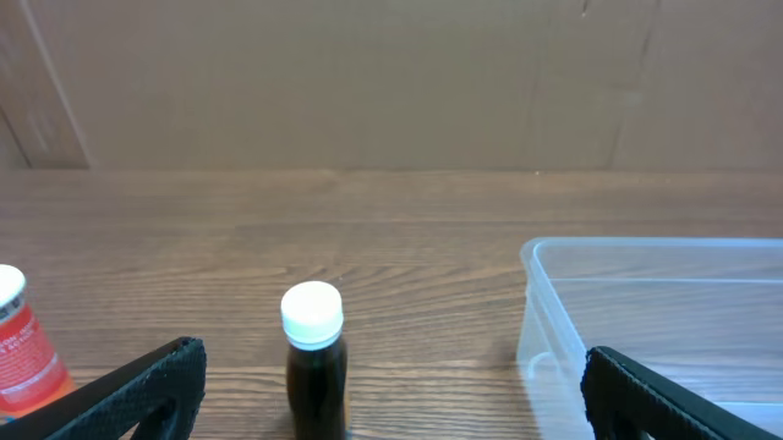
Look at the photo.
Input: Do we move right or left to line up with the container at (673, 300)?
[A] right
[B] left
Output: A
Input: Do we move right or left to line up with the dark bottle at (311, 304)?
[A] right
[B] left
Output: B
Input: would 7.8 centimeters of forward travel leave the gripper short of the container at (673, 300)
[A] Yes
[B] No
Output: A
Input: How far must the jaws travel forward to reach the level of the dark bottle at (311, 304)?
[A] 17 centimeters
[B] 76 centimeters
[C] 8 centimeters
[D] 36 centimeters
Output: C
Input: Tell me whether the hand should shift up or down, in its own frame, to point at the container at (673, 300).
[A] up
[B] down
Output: B
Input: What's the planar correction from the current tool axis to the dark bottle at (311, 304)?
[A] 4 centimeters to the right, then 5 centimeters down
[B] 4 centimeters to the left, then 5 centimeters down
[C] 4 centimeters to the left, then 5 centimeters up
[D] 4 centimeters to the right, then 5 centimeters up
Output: B
